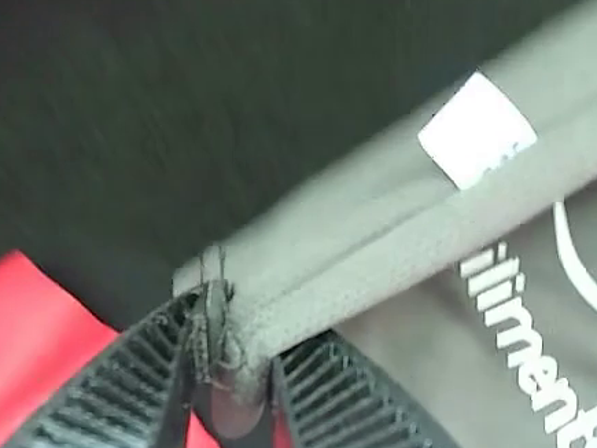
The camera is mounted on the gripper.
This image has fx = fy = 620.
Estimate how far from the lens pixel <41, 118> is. 206 mm, roughly.
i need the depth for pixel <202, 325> The depth is 117 mm.
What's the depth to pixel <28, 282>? It's roughly 201 mm from the lens.
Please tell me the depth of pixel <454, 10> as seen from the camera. About 196 mm.
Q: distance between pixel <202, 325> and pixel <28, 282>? Somewhere around 109 mm.
